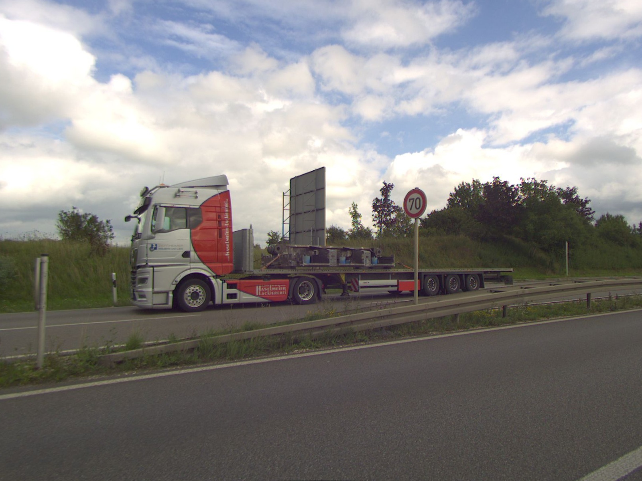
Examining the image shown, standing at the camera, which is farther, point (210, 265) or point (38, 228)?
point (38, 228)

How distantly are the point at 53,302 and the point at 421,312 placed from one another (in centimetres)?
1327

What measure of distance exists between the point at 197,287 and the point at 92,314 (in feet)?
8.93

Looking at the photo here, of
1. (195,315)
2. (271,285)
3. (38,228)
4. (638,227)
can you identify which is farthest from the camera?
(638,227)

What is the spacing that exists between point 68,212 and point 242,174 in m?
15.9

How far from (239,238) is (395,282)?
7256mm

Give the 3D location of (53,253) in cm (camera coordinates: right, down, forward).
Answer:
(-1159, 53, 1716)

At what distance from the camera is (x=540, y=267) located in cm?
4045

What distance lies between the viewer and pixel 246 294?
12.0 m

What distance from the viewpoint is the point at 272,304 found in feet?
40.4

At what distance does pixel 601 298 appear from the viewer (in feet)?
43.4

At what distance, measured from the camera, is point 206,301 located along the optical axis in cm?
1135

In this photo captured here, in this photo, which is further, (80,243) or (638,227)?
(638,227)

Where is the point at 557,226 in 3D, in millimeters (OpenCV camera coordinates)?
(23711, -1375, 39480)

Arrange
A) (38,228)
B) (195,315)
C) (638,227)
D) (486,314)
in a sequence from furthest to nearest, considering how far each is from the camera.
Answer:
(638,227) > (38,228) > (195,315) > (486,314)

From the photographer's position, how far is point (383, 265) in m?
14.9

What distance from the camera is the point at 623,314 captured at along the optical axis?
372 inches

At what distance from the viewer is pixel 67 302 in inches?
567

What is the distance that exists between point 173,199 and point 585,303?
12.2 m

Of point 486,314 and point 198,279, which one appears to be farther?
point 198,279

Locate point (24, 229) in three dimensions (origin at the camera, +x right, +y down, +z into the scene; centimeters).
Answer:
(-1420, -48, 1899)

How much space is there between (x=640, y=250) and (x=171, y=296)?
70718 millimetres

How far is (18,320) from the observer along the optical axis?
905cm
